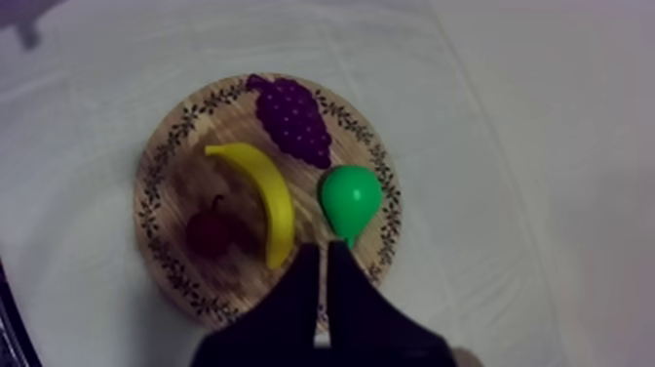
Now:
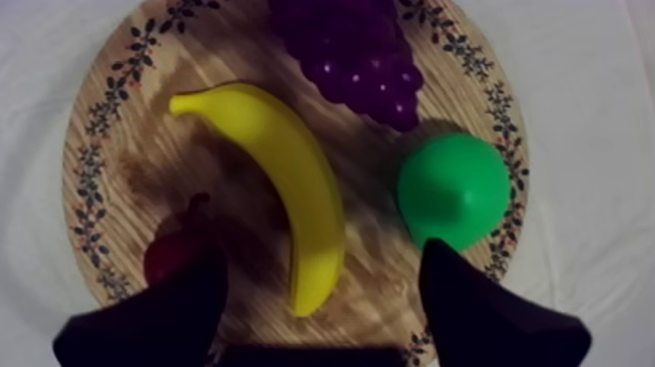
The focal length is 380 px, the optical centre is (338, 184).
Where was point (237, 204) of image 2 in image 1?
[236, 206]
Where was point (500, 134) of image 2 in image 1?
[379, 172]
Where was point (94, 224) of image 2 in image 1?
[151, 211]
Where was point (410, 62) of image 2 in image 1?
[325, 131]
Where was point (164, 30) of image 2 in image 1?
[201, 112]
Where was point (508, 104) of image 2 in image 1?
[383, 156]
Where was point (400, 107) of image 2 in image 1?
[320, 153]
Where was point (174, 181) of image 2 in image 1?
[202, 191]
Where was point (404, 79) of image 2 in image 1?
[322, 138]
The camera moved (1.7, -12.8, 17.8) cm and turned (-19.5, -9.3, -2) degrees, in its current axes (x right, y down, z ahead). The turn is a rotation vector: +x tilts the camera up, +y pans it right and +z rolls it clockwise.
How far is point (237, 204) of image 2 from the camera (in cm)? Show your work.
In image 1: (236, 206)
Lens distortion: small
With the camera's turn undone = (236, 206) rotated by (19.5, 9.3, 2) degrees = (299, 72)
Parallax in y = 72 − 204 = -132 px
Pixels from centre = 72 − 184 = -112 px
Depth = (focal length × move down − pixels from centre × move ahead) / parallax = (380 × (-12.8) − (-112) × 17.8) / (-132) = (-4864 − (-1993.6)) / (-132) = -2870.4 / (-132) = 21.7 cm
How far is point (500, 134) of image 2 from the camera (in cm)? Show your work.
In image 1: (379, 172)
Lens distortion: too large to triangulate
Depth ≈ 23.4 cm
